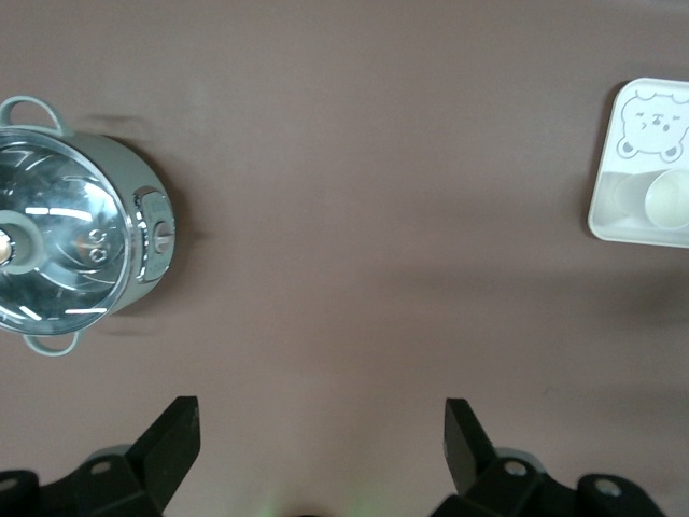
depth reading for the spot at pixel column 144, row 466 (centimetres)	11.6
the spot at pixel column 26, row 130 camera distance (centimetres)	45.5
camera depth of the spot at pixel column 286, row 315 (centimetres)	64.1
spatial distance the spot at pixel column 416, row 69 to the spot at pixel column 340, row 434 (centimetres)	56.9
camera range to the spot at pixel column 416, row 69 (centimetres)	56.3
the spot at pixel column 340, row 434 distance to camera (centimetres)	68.7
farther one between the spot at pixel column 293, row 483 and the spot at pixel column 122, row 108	spot at pixel column 293, row 483
